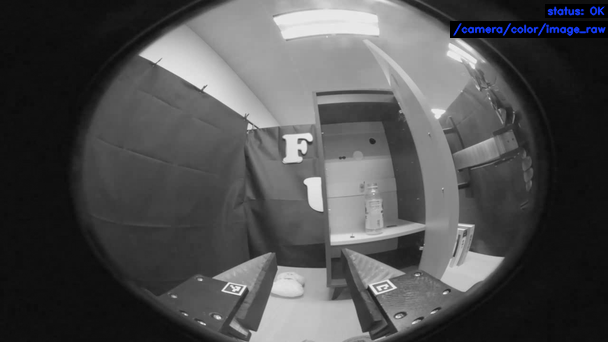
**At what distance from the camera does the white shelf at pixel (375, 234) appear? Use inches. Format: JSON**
{"value_in": 17.4}

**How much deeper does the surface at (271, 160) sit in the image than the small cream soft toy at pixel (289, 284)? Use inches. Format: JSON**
{"value_in": 32.1}

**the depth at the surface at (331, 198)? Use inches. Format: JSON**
{"value_in": 28.3}

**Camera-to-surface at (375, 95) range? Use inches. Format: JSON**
{"value_in": 21.3}

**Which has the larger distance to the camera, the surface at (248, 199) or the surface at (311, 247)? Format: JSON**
{"value": "surface at (248, 199)"}

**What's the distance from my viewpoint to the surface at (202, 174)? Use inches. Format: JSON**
{"value_in": 34.1}

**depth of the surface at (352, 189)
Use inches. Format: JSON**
{"value_in": 27.9}

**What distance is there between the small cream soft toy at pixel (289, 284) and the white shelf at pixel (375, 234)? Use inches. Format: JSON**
{"value_in": 18.5}

